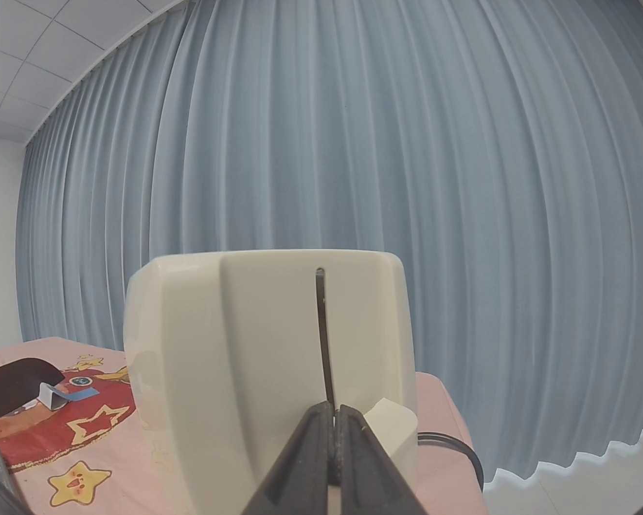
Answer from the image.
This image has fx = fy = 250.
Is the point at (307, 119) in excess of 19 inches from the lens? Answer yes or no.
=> Yes.
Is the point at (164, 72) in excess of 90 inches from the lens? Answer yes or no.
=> No.
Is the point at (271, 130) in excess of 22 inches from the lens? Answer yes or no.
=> Yes.
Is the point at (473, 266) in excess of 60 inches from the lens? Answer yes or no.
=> No.
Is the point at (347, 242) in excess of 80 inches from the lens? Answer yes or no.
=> No.
